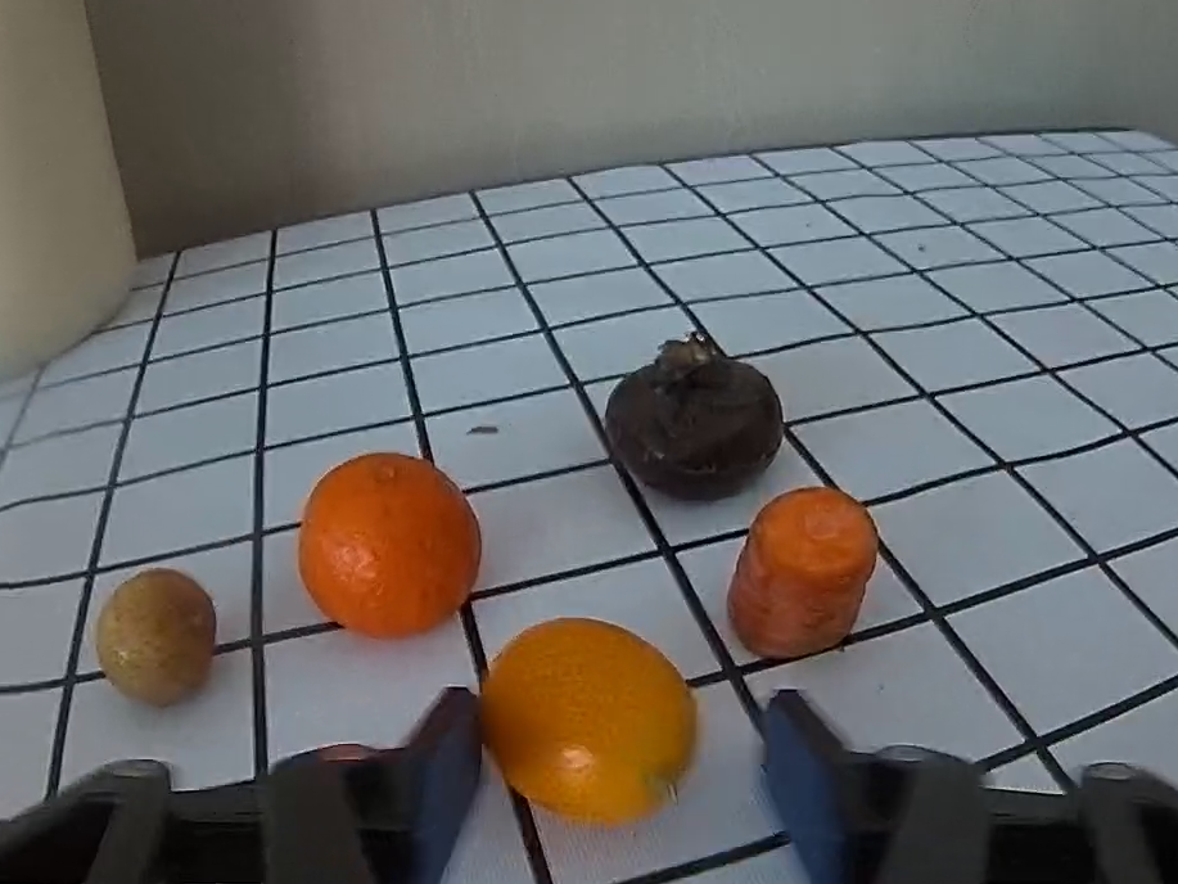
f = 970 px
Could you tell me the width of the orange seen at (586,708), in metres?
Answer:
0.034
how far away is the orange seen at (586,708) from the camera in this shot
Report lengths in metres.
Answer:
0.141
